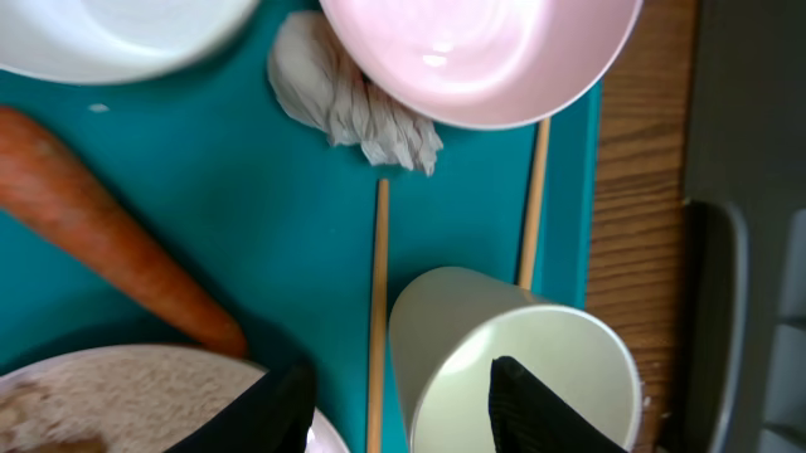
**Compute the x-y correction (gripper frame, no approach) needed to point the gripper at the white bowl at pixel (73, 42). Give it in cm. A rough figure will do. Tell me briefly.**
It's 12cm left and 7cm up in the gripper's frame.

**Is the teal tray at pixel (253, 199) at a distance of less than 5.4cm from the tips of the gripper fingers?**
Nope

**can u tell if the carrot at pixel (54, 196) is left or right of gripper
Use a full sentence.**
Aligning the TCP with the carrot at pixel (54, 196) requires a shift to the left.

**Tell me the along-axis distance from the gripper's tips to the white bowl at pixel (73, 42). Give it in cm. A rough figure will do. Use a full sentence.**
The white bowl at pixel (73, 42) lies ahead of the gripper tips, along the gripper axis, by 10cm.

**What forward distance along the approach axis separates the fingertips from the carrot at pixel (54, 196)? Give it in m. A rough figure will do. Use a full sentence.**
Measured along the approach axis, the fingertips are short of the carrot at pixel (54, 196) by 0.06m.

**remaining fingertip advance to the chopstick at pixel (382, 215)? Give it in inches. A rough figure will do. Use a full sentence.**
The axial distance from the jaws to the chopstick at pixel (382, 215) is 4in.

